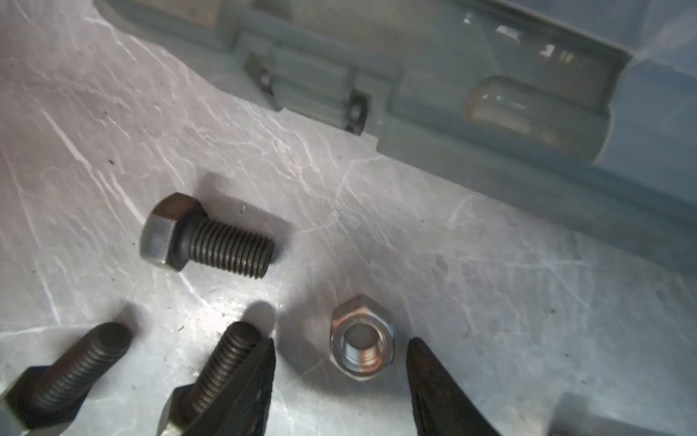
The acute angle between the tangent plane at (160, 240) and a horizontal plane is 6 degrees.
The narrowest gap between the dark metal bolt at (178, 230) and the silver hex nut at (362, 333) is 29 millimetres.
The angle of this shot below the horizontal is 86 degrees.
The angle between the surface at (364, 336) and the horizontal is 4 degrees.
